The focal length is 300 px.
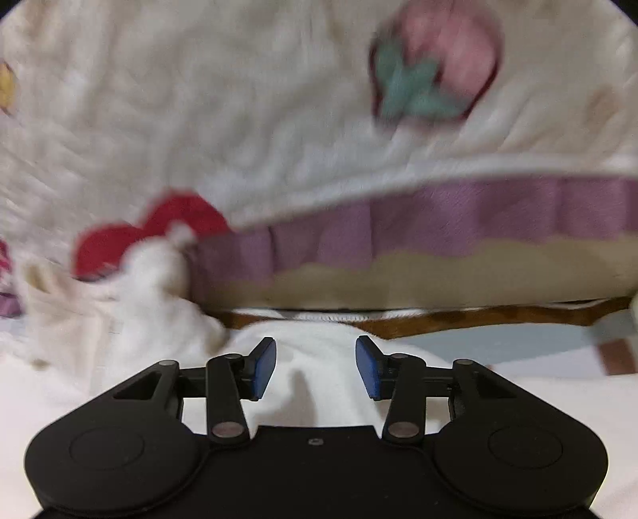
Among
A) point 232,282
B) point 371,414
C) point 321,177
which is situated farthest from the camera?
point 232,282

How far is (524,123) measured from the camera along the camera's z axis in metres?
0.106

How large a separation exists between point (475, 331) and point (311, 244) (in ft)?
0.484

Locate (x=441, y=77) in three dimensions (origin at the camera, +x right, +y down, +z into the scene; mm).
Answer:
(55, -87, 101)

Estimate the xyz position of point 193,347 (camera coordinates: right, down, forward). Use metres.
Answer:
(-0.070, 0.041, 0.156)

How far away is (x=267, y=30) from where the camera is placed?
0.304ft

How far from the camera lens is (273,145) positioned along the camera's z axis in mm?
134

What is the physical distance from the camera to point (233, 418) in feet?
0.200

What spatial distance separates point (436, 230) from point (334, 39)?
0.371ft

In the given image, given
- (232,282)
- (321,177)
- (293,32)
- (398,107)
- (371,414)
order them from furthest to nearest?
1. (232,282)
2. (371,414)
3. (321,177)
4. (398,107)
5. (293,32)

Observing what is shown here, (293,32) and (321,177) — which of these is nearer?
(293,32)

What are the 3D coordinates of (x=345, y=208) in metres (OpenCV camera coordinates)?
(0.015, -0.036, 0.156)

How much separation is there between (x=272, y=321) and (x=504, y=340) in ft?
0.613

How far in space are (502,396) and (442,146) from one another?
0.367ft

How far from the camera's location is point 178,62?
3.99 inches

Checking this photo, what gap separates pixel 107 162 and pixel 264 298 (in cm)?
14.9

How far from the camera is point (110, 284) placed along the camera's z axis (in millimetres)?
204

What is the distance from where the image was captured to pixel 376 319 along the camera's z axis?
224mm

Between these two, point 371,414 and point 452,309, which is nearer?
point 371,414

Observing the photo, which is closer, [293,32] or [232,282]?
[293,32]

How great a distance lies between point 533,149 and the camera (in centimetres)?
11.2

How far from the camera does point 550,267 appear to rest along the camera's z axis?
6.70 inches

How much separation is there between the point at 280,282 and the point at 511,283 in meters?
0.171
